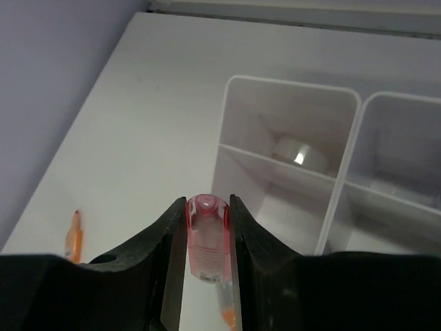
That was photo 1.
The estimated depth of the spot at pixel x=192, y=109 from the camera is 16.0 inches.
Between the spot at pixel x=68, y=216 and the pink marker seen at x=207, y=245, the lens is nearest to the pink marker seen at x=207, y=245.
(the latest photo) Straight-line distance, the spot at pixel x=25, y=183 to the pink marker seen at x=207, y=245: 22.0 inches.
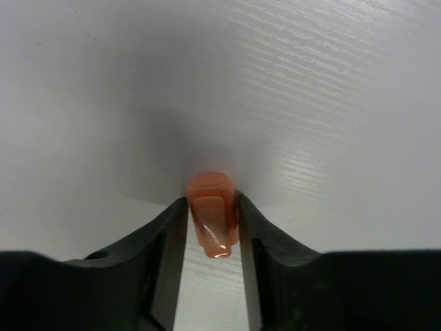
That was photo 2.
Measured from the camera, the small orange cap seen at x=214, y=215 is 5.4 inches away.
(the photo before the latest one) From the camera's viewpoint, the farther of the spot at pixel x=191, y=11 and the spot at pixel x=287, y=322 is the spot at pixel x=191, y=11.
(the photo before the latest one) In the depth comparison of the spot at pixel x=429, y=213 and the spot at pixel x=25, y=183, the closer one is the spot at pixel x=429, y=213.
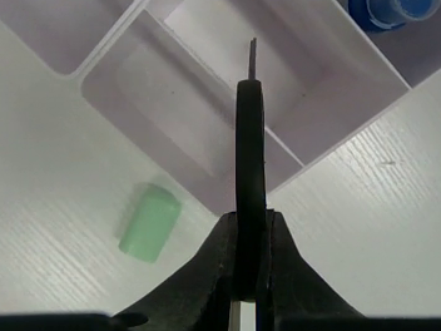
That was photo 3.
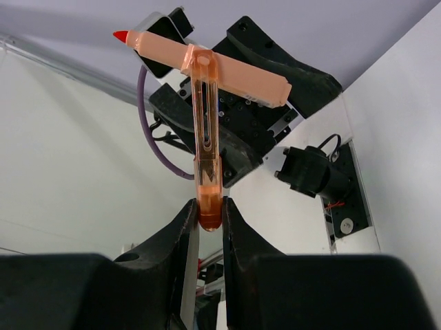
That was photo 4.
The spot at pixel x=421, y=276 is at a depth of 14.3 inches.
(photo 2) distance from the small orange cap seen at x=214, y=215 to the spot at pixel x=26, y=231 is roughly 4.7 inches
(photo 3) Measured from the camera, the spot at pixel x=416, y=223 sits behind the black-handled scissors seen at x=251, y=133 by 6.9 inches.
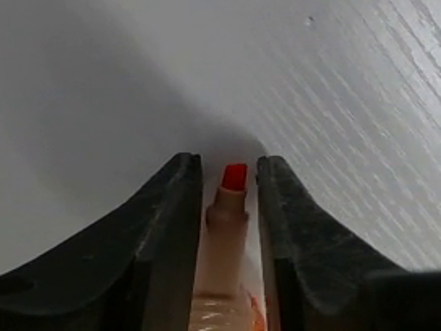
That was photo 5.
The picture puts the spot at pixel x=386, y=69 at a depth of 5.7 inches.
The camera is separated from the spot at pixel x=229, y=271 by 5.9 inches.
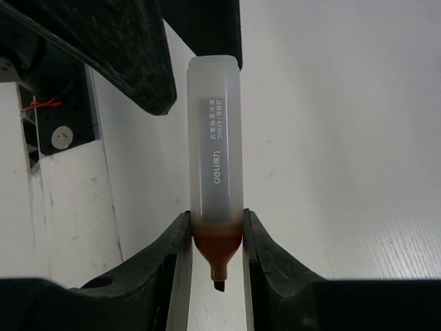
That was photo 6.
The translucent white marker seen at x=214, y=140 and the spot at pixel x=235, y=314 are 9.2 inches apart.
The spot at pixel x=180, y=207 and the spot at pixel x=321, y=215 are 5.8 inches apart.
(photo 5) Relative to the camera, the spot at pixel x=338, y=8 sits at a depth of 5.5 inches.
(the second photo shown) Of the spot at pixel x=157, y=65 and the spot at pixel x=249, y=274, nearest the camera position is the spot at pixel x=249, y=274.
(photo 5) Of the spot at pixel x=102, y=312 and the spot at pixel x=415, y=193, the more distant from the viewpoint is the spot at pixel x=415, y=193.
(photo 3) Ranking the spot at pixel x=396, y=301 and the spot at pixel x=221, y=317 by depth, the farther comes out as the spot at pixel x=396, y=301.
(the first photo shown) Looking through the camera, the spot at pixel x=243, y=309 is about 2.7 inches away.
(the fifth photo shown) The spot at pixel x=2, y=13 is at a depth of 5.4 inches.
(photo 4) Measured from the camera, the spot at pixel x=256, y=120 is 9.2 inches away.
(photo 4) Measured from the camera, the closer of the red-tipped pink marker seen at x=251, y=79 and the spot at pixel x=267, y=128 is the red-tipped pink marker seen at x=251, y=79.
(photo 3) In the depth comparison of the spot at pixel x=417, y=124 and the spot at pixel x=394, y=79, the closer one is the spot at pixel x=394, y=79.
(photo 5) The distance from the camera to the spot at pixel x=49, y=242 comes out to 6.1 inches.
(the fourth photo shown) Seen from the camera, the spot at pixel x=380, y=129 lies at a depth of 20.3 inches.
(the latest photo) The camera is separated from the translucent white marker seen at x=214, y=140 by 5.6 inches.
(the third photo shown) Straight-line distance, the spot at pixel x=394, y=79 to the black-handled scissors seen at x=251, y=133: 3.1 inches.
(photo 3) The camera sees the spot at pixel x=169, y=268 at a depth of 12.3 inches.
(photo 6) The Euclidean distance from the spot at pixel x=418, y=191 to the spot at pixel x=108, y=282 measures 12.5 inches.
